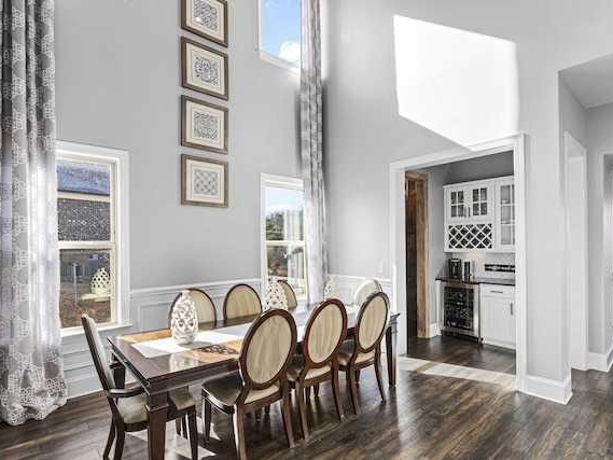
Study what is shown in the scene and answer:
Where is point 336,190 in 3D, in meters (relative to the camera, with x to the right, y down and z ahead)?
(0.42, -0.56, 5.18)

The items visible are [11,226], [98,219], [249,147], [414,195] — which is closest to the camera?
[11,226]

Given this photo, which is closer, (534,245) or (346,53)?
(534,245)

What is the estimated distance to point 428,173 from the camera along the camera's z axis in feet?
17.0

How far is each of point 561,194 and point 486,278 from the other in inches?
83.6

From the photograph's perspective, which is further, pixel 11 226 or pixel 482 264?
pixel 482 264

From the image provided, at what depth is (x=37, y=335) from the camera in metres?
3.04

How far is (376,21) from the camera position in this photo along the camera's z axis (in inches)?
187

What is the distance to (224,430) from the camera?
8.90ft

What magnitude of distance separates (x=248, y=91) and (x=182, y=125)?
3.45ft

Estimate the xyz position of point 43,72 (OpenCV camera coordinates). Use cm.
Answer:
(-217, -130, 312)

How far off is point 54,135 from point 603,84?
16.1 feet

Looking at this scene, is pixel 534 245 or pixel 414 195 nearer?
pixel 534 245

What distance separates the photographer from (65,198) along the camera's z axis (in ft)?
11.3

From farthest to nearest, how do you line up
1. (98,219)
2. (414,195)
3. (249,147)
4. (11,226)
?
(414,195), (249,147), (98,219), (11,226)

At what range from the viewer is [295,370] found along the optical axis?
2.76 meters

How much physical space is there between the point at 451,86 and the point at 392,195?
1336 millimetres

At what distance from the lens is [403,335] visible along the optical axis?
448 cm

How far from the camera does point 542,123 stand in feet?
10.7

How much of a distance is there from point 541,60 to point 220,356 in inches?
142

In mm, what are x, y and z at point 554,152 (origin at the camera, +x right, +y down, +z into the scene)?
(2130, -667, 3158)

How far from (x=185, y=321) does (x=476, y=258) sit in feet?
13.9

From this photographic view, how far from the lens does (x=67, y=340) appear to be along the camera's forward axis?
3.33 meters
